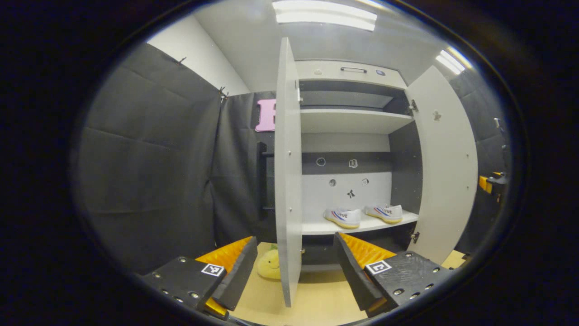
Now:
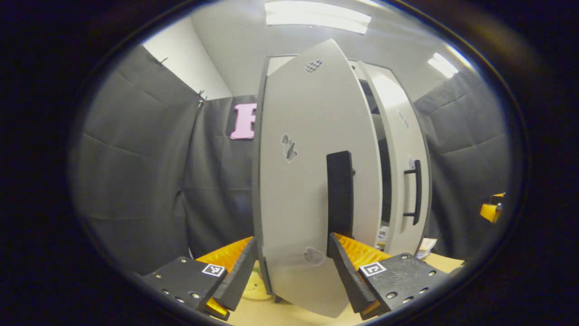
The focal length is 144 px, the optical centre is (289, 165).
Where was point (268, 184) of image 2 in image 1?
moved
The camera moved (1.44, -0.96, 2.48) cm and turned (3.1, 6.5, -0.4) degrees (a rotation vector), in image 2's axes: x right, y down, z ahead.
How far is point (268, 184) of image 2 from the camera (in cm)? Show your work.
Same point in image 1: it moved, so can't triangulate
Depth ~ 11.3 cm
